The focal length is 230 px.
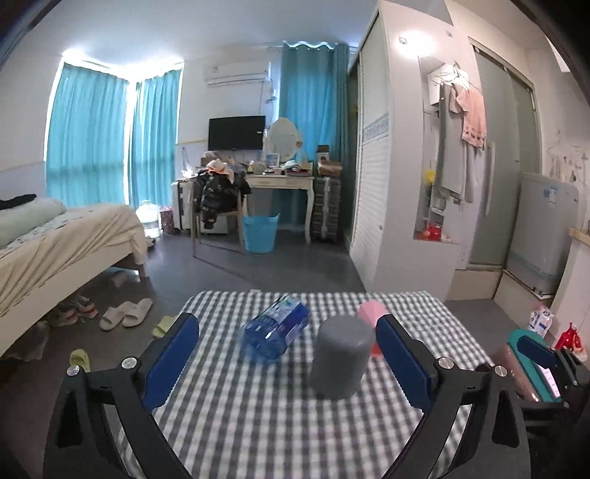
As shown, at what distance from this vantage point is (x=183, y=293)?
1404 mm

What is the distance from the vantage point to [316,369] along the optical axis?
0.249 metres

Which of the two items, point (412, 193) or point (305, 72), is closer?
point (412, 193)

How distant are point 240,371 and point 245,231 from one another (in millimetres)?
1833

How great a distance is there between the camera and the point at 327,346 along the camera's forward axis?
9.05 inches

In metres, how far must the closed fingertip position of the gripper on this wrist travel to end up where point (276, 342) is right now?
0.182

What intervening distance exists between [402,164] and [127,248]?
1.810 m

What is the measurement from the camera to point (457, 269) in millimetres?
1258

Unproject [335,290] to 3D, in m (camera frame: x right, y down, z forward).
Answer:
(0.340, 0.264, 1.555)

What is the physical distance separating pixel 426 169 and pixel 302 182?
4.244ft

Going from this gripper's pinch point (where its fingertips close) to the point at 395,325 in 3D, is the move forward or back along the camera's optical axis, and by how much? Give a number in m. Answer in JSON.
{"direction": "back", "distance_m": 0.037}

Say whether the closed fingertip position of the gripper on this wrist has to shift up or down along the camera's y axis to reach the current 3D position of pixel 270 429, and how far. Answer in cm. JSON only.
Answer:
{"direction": "down", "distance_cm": 17.0}

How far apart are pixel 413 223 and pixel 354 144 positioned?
5.272 ft

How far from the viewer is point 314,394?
0.257 m

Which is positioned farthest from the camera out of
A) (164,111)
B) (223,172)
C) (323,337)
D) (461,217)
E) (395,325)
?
(164,111)

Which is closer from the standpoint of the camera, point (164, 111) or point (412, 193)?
point (412, 193)

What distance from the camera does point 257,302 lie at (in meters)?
0.461

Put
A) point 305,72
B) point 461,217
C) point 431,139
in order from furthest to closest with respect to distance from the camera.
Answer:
point 305,72 → point 461,217 → point 431,139

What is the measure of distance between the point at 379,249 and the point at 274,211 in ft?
5.788

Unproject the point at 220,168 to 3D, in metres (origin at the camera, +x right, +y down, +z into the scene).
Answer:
(-0.514, -0.649, 1.621)

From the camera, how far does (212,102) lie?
2.385 metres

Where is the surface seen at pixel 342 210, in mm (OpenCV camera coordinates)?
(620, -476, 2457)

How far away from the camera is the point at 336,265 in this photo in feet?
6.432

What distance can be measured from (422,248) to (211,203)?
4.963 ft

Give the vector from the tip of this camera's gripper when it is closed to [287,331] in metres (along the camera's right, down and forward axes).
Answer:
(0.001, 0.077, 0.179)

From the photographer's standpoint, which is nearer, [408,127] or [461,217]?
[408,127]

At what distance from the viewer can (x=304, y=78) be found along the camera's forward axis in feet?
7.133
